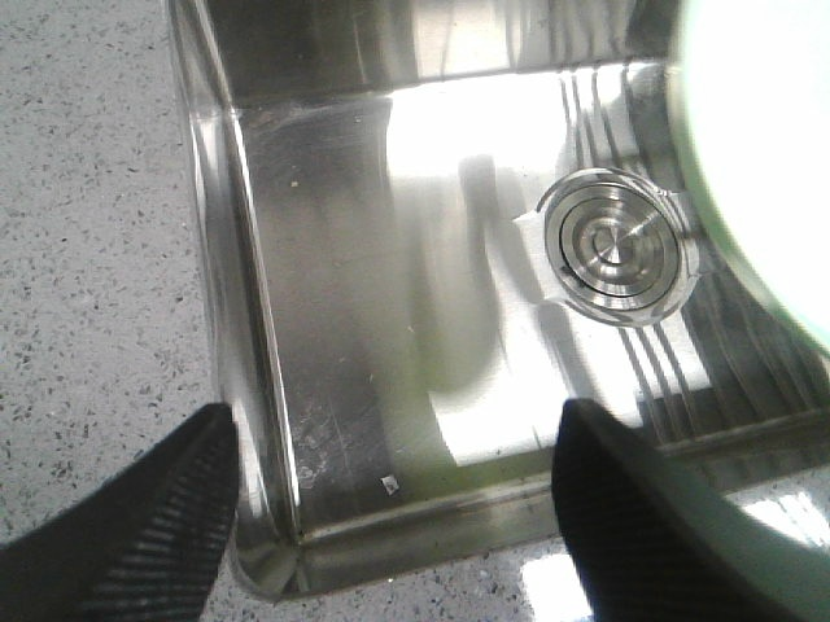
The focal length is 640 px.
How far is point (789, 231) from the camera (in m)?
0.182
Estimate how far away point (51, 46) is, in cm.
28.6
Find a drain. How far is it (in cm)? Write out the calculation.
Position in the image: (615, 252)
Edge pixels: (606, 170), (622, 322)
Size in the image = sqrt((622 - 606)^2 + (322 - 170)^2) = 153 px
True size: about 13.0 cm
Distance from the camera = focal length * true size / size in the image = 640 * 13.0 / 153 = 54.4 cm
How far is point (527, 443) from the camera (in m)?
0.451
